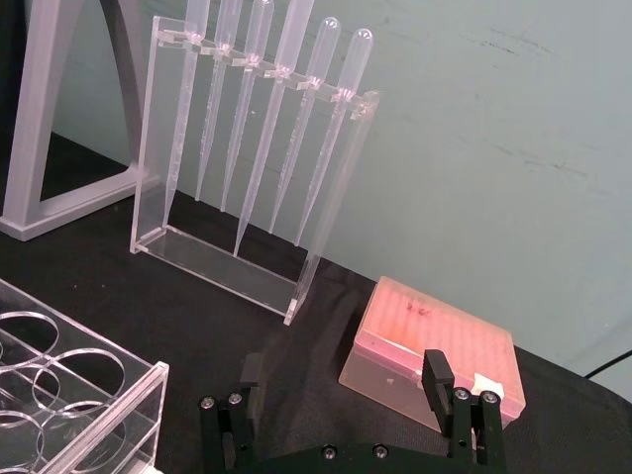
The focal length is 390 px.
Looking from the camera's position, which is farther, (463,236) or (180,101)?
(463,236)

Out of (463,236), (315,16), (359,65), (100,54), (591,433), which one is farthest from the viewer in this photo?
(100,54)

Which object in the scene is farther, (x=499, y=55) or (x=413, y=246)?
(x=413, y=246)

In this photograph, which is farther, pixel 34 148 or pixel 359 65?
pixel 34 148

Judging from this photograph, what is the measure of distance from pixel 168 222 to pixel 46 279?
0.435ft

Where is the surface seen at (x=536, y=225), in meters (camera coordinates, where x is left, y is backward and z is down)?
(-0.335, -0.589, -0.018)

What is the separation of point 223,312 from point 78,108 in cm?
74.0

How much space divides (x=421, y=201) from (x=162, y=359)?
0.478 m

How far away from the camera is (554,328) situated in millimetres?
643

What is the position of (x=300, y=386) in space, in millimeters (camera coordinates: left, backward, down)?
(11, -273, 105)

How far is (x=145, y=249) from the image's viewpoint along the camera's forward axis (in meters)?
0.341

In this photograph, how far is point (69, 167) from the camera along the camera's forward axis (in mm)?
437

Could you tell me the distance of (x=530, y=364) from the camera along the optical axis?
1.220 feet

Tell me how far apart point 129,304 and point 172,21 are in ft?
0.666

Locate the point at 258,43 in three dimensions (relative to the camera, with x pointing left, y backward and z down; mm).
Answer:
(39, -265, -133)

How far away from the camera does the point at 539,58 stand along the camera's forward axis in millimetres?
504

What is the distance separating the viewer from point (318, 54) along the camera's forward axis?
254 millimetres

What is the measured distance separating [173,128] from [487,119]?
44.1 cm

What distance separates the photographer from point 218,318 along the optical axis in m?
0.305

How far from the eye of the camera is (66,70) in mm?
787

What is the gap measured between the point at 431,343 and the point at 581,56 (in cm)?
45.7

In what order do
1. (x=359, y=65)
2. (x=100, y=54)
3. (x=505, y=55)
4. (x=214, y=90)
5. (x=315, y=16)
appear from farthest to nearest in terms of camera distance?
(x=100, y=54) > (x=315, y=16) > (x=505, y=55) > (x=214, y=90) > (x=359, y=65)

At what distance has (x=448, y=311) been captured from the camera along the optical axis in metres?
0.308
